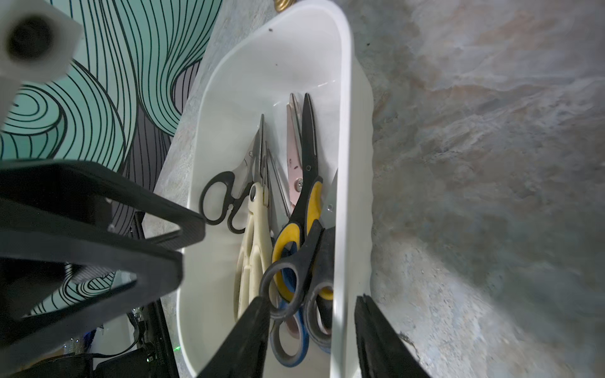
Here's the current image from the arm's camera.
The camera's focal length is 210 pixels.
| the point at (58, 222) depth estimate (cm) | 8.7 |
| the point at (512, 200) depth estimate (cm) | 11.3 |
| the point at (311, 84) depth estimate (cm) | 19.3 |
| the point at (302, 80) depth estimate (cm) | 19.5 |
